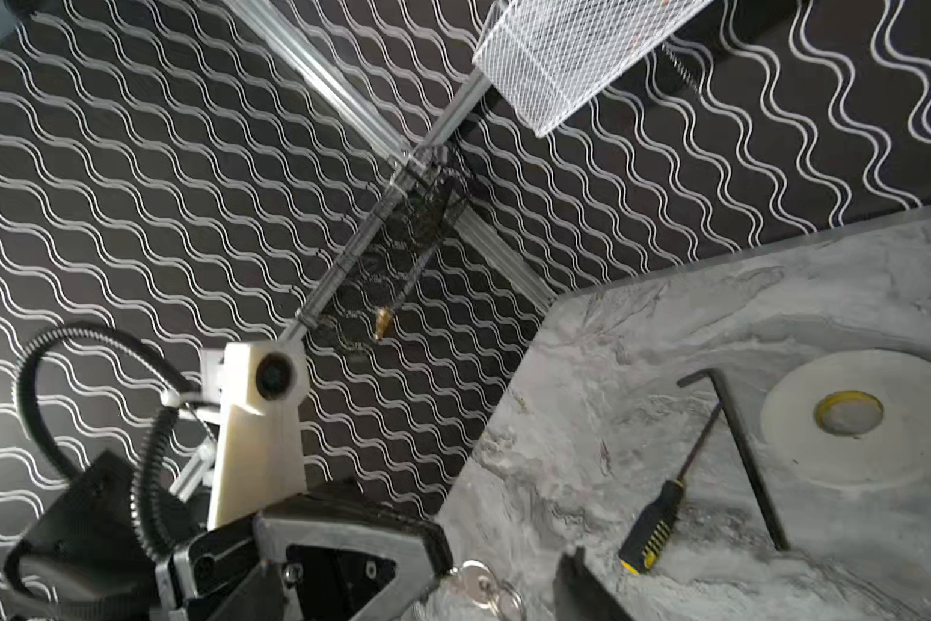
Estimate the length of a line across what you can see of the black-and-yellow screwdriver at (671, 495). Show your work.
True size: about 18.3 cm
Edges: (628, 570), (719, 414)
Size in pixels = sqrt((719 - 628)^2 + (570 - 414)^2) = 181 px
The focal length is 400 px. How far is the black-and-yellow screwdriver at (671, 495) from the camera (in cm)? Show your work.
Depth = focal length * true size / size in pixels = 400 * 18.3 / 181 = 40.4 cm
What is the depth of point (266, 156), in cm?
70.7
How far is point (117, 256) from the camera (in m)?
0.613
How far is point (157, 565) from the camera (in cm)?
15.9
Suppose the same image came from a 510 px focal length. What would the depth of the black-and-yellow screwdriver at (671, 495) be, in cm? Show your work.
Depth = focal length * true size / size in pixels = 510 * 18.3 / 181 = 51.6 cm
